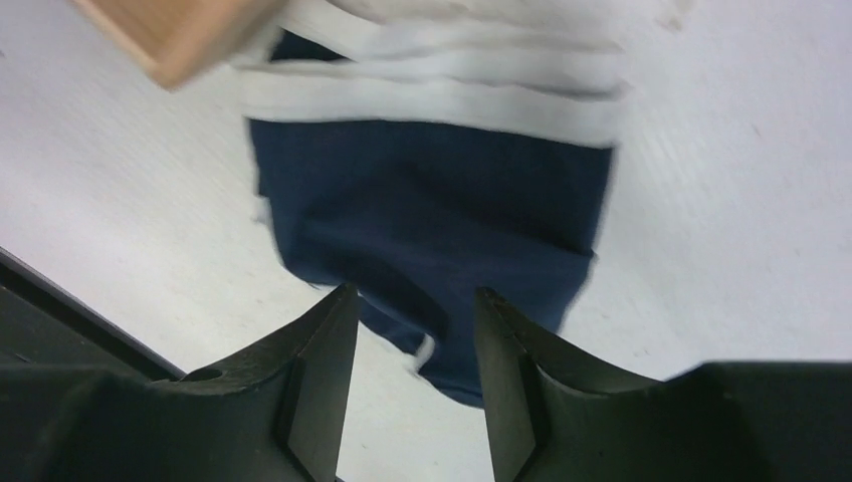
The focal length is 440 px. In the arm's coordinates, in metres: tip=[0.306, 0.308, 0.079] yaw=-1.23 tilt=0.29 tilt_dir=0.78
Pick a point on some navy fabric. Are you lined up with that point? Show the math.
Navy fabric: at (427, 211)
Where the gripper would land: (429, 221)
Offset right in the image ~ -0.002 m
Offset up in the image ~ 0.004 m
Image right, in the arm's axes = (cos(yaw), sin(yaw)) = (cos(-1.23), sin(-1.23)) = (0.334, -0.942)
Image up, in the arm's axes = (-sin(yaw), cos(yaw)) = (0.942, 0.334)
Move = offset right * image right + offset up * image up = -0.002 * (0.334, -0.942) + 0.004 * (0.942, 0.334) = (0.003, 0.003) m
New position = tip + move = (0.306, 0.308) + (0.003, 0.003) = (0.309, 0.311) m
Length of the move = sqrt(0.003**2 + 0.003**2) = 0.004 m
Lined up (within 0.02 m)? 0.004 < 0.02, so yes
